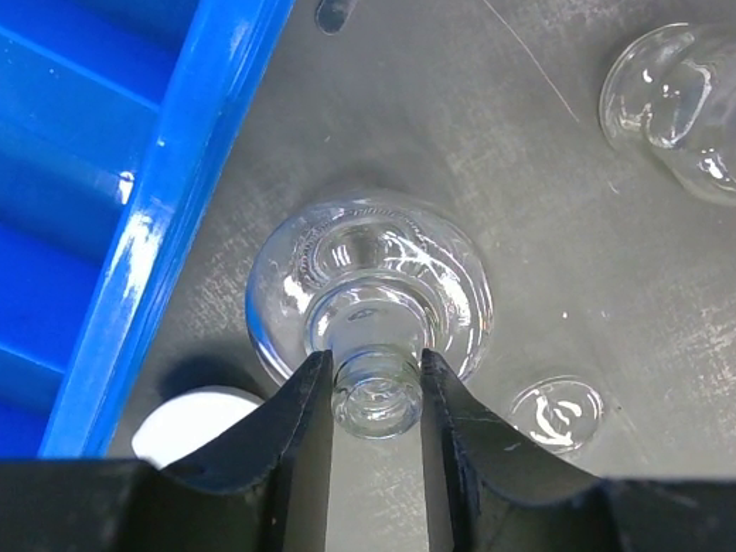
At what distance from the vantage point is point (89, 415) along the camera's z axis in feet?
0.45

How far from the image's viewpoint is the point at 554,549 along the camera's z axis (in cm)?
4.2

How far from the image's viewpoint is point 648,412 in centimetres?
24.7

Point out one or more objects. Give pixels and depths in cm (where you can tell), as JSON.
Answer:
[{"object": "clear round-bottomed glass flask", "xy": [371, 278]}, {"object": "blue bin", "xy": [41, 167], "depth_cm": 19.5}]

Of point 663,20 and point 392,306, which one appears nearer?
point 392,306

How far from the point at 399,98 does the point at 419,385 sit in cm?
10.1

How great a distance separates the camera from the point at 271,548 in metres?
0.06

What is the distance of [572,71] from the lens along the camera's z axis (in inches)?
7.31

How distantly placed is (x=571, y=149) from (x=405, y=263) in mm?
83

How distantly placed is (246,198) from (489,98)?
92mm

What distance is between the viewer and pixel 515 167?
199 millimetres

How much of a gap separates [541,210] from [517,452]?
0.465 feet

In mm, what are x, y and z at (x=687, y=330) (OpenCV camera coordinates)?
(134, 23, 228)

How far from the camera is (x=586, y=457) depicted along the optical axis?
257 millimetres

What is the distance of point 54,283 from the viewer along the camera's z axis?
18.9 cm

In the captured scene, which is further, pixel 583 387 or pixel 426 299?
pixel 583 387

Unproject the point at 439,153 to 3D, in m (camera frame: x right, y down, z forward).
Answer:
(0.025, -0.043, 0.197)

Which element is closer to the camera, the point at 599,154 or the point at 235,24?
the point at 235,24
